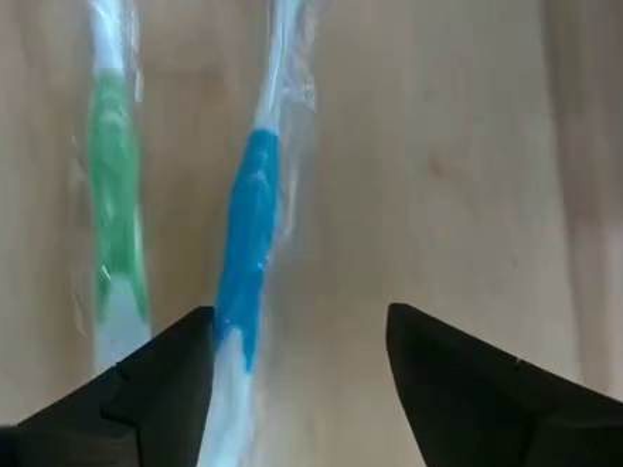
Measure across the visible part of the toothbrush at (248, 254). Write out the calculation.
True size ≈ 1.1 cm
Opposite edges: (226, 251), (268, 257)
Size in pixels = √((268 - 226)² + (257 - 251)²) = 42 px
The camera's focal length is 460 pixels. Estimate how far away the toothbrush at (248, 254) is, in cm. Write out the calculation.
Distance from the camera = focal length · true size / size in pixels = 460 · 1.1 / 42 = 12.0 cm
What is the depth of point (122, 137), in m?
0.116
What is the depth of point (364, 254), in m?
0.125
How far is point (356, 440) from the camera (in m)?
0.130
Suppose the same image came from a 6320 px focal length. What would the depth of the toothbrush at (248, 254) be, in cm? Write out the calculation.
Distance from the camera = focal length · true size / size in pixels = 6320 · 1.1 / 42 = 165.5 cm
